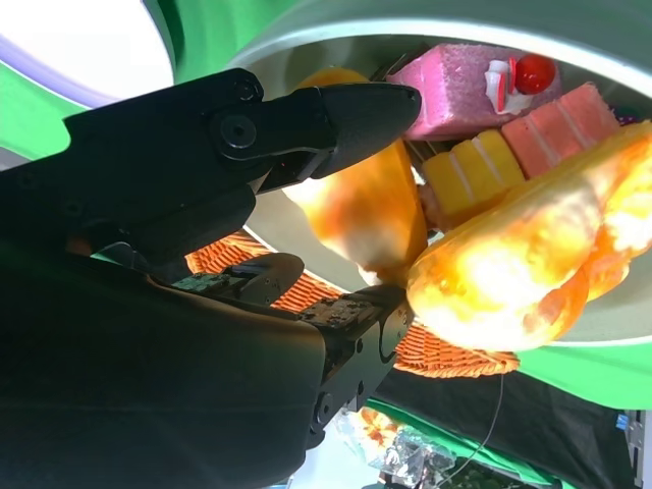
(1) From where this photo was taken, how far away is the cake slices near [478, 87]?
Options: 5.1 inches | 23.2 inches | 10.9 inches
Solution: 5.1 inches
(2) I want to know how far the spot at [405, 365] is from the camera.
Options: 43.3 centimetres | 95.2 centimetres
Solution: 43.3 centimetres
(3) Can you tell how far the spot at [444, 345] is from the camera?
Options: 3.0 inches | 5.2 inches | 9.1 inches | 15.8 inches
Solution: 15.8 inches
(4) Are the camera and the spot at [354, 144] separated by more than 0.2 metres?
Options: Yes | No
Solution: No
